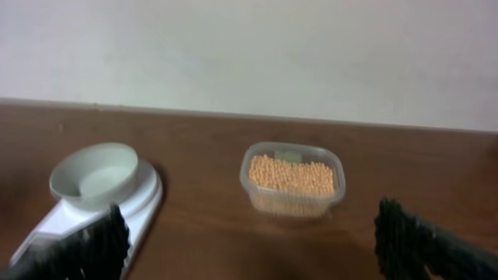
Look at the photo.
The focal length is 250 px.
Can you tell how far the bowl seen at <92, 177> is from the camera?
Approximately 41.7 centimeters.
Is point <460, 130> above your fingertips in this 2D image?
Yes.
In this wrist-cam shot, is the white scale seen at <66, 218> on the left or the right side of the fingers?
Left, I think.
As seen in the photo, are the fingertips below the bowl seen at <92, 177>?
Yes.
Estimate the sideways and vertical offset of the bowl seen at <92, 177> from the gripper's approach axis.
To center the bowl seen at <92, 177> on the tool axis, the gripper moves 25.9 centimeters left and 16.1 centimeters down.
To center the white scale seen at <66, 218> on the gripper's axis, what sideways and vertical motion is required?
The alignment correction needed for the white scale seen at <66, 218> in the gripper frame is 27.4 centimeters left and 19.6 centimeters down.
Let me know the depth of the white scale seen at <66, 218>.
Its depth is about 37.9 centimeters.
